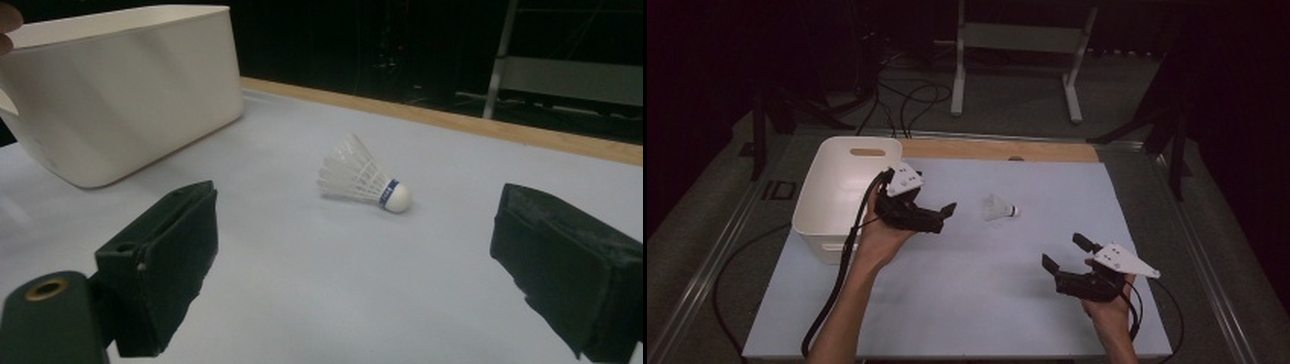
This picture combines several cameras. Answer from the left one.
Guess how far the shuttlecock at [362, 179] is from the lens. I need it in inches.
Approximately 11.5 in.
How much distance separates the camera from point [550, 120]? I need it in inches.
Depth: 69.9 in.
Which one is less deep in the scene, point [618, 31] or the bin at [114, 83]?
The nearer one is the bin at [114, 83].
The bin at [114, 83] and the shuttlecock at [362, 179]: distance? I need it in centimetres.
About 25.9 cm.
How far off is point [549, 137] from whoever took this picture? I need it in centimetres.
It's 42.9 cm away.
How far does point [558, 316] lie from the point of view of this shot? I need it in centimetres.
I'd estimate 6.7 cm.
